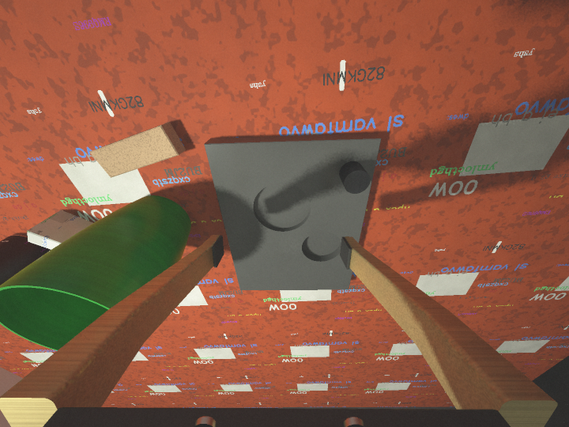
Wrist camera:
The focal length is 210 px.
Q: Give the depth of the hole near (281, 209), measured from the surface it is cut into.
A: Roughly 0.006 m
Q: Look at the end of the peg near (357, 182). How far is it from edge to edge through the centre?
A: Roughly 0.019 m
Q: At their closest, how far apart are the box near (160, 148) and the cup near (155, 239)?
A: Roughly 0.025 m
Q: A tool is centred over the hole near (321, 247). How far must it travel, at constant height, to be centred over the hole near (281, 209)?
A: Roughly 0.061 m
